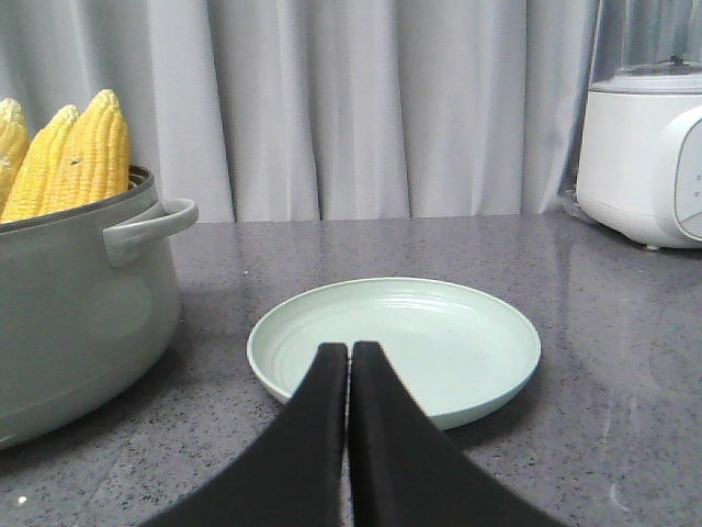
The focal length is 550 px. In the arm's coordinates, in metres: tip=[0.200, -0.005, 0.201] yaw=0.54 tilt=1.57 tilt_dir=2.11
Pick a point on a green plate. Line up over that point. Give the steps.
Green plate: at (439, 331)
Spot straight below the gripper: below the image
Offset right in the image ≈ 0.063 m
Offset up in the image ≈ 0.263 m
Image right, in the arm's axes = (cos(yaw), sin(yaw)) = (cos(0.54), sin(0.54)) = (0.858, 0.514)
Image up, in the arm's axes = (-sin(yaw), cos(yaw)) = (-0.514, 0.858)
Move = offset right × image right + offset up × image up = 0.063 × (0.858, 0.514) + 0.263 × (-0.514, 0.858) = (-0.081, 0.258) m
Goal = tip + move = (0.200, -0.005) + (-0.081, 0.258) = (0.119, 0.253) m
Distance to move = √((-0.081)² + 0.258²) = 0.270 m
Already lined up (within 0.02 m)? 0.270 ≥ 0.02, so no
